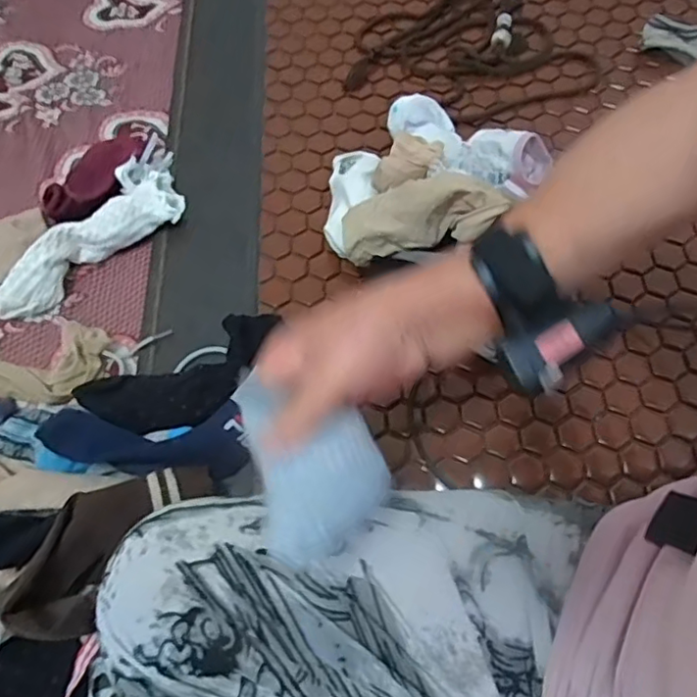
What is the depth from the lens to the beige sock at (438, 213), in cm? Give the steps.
Edge pixels: (342, 237), (514, 199)
Actual size parallel to the image plane ≈ 16.1 cm
Size in pixels = √((514 - 342)² + (237 - 199)²) = 176 px
Focal length ≈ 600 px
Depth = focal length · actual size / size in pixels = 600 · 16.1 / 176 = 54.9 cm
